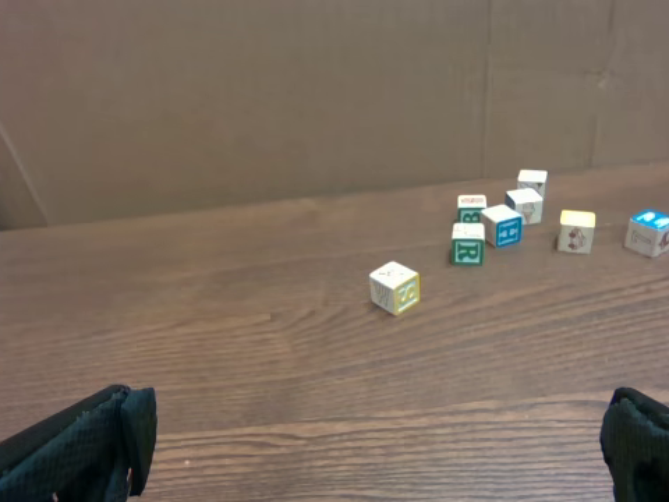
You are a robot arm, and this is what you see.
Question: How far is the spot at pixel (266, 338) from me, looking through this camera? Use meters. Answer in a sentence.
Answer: Seen from the camera, the spot at pixel (266, 338) lies at a depth of 0.383 meters.

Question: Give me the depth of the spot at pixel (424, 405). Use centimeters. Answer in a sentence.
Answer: Seen from the camera, the spot at pixel (424, 405) lies at a depth of 29.9 centimeters.

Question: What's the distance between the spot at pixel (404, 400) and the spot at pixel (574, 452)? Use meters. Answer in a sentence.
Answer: The 3D distance between the spot at pixel (404, 400) and the spot at pixel (574, 452) comes to 0.107 meters.

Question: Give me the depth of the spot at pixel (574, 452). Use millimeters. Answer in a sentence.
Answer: The spot at pixel (574, 452) has a depth from the camera of 254 millimeters.

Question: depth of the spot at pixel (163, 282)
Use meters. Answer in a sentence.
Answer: Along the camera's viewing axis, the spot at pixel (163, 282) is 0.483 meters out.

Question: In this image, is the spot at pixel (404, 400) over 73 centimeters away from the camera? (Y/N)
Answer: N

